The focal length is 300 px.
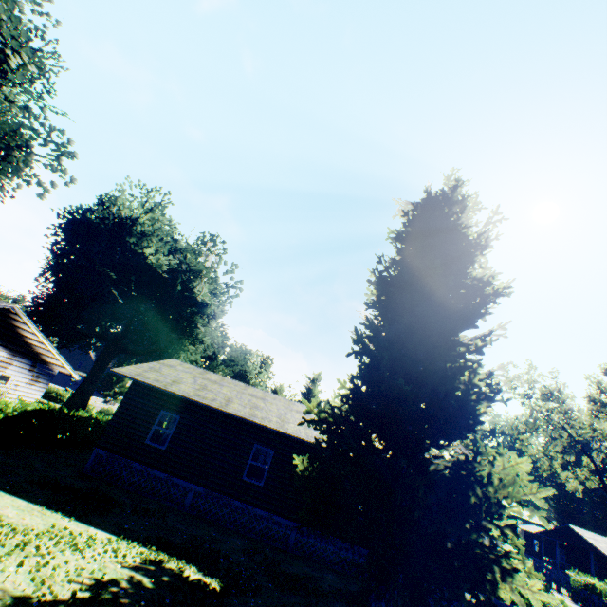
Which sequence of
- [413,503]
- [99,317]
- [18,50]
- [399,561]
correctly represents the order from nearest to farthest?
[413,503] < [399,561] < [18,50] < [99,317]

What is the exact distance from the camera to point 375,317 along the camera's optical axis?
15.4 m

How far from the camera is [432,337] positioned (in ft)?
42.2

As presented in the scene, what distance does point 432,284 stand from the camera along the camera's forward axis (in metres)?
13.4

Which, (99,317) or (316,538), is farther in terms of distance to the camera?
(99,317)

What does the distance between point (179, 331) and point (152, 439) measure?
12567 millimetres

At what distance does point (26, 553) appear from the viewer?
275 inches

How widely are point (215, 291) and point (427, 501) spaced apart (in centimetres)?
2896

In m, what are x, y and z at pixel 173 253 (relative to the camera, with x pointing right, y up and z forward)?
(-14.10, 5.38, 32.81)

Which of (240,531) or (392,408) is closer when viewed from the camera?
(392,408)

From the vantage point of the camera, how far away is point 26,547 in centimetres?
720

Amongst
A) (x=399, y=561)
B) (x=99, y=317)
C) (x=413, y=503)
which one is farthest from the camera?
(x=99, y=317)

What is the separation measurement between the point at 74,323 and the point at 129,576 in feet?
105

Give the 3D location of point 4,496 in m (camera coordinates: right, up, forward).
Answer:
(-9.10, -5.87, 9.23)

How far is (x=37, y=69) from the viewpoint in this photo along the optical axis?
13.0 meters

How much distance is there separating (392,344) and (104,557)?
10.9 m

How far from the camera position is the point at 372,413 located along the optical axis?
11.8 meters

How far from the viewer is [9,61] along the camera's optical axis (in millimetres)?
11539

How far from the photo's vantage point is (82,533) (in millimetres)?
8750

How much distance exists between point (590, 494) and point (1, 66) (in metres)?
110

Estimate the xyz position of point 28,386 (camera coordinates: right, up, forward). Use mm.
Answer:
(-15945, -4819, 17625)

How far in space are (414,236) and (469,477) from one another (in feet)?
35.1

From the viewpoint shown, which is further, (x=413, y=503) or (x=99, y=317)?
(x=99, y=317)
